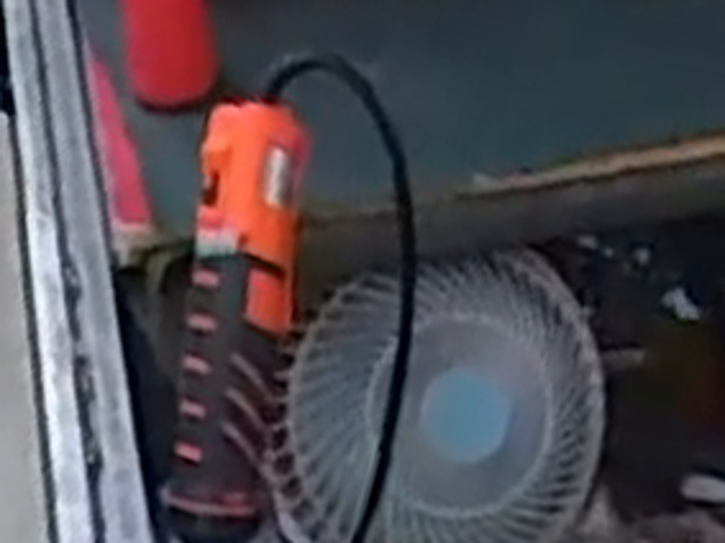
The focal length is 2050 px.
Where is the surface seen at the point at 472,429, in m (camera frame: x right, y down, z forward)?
(0.063, 0.089, 1.177)

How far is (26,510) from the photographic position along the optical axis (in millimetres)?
918

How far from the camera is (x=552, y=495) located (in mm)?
1220

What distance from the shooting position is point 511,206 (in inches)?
42.68

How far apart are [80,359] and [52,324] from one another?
50 mm

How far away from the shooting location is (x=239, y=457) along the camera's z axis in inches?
36.30

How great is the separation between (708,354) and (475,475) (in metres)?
0.407

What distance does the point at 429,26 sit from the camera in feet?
3.965

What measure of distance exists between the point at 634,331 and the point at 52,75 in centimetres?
51.3

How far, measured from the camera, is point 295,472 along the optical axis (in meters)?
1.173

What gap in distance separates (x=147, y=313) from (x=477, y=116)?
8.86 inches

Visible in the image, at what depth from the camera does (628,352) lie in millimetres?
1529

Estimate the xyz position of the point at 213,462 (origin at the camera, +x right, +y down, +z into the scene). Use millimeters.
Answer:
(-67, 85, 926)

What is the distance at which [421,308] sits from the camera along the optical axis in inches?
45.63

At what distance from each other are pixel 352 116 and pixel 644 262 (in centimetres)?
67.7

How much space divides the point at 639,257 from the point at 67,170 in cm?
58.4

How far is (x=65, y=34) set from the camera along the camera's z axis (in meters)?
1.310

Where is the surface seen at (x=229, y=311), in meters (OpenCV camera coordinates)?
(-0.059, 0.017, 0.909)
